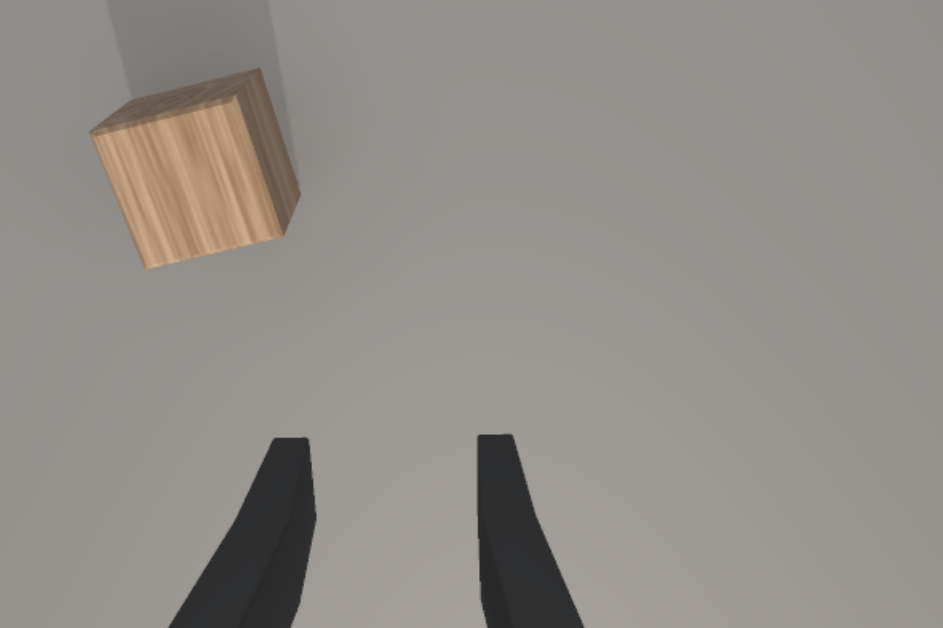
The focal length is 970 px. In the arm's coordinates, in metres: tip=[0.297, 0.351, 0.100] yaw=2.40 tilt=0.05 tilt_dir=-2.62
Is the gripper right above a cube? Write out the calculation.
Cube: pixel (198, 168)
Where the gripper would land: (411, 250)
Offset right in the image ≈ -0.041 m
Offset up in the image ≈ 0.030 m
Image right, in the arm's axes = (cos(yaw), sin(yaw)) = (cos(2.40), sin(2.40)) = (-0.737, 0.675)
Image up, in the arm's axes = (-sin(yaw), cos(yaw)) = (-0.675, -0.737)
Move = offset right × image right + offset up × image up = -0.041 × (-0.737, 0.675) + 0.030 × (-0.675, -0.737) = (0.010, -0.050) m
Goal = tip + move = (0.297, 0.351) + (0.010, -0.050) = (0.307, 0.301) m
Distance to move = √(0.010² + (-0.050)²) = 0.051 m
Lined up (within 0.02 m)? 0.051 ≥ 0.02, so no
